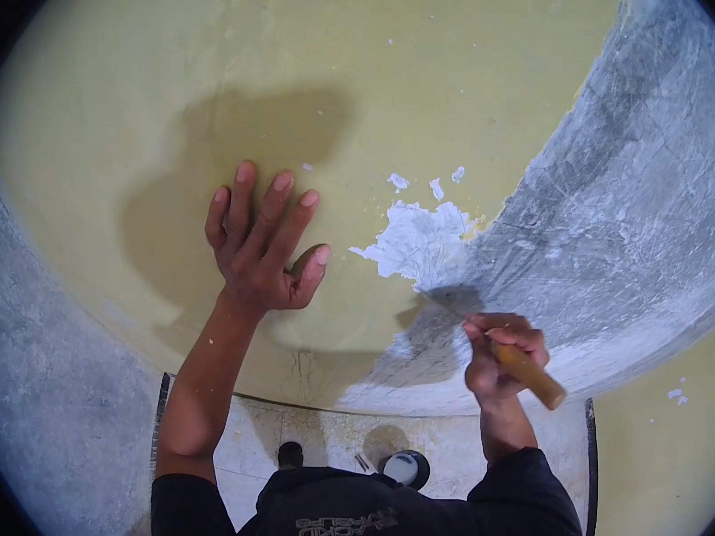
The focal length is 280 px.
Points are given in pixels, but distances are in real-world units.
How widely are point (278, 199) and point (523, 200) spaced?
0.608 feet

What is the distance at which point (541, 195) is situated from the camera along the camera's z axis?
17.3cm

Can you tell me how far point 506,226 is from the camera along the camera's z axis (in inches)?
8.04

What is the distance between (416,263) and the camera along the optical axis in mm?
258

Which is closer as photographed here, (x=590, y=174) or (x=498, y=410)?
(x=590, y=174)

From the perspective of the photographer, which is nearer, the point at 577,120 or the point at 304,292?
the point at 577,120

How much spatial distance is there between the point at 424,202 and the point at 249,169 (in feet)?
0.430

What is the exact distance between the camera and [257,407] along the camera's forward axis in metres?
1.216

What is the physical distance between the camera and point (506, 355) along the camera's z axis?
0.636 ft

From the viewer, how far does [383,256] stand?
9.95 inches

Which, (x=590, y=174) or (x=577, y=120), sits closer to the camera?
(x=577, y=120)

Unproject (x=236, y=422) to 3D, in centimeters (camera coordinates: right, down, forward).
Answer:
(-62.6, 78.3, 113.6)

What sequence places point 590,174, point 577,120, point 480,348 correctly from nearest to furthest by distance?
point 577,120, point 590,174, point 480,348

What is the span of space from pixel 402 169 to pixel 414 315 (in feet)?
0.701

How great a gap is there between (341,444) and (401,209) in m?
1.378

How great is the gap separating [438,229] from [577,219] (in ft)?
0.437

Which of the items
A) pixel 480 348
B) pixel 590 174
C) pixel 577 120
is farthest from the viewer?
pixel 480 348

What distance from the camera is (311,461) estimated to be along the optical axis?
110.9 centimetres

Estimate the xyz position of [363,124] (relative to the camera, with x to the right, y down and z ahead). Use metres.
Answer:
(0.003, -0.087, 0.150)

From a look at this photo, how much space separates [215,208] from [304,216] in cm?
7.9

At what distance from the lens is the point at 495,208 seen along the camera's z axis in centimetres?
19.1

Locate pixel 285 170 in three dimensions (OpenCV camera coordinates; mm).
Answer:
(-51, -68, 179)

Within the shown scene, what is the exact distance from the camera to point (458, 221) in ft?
0.684
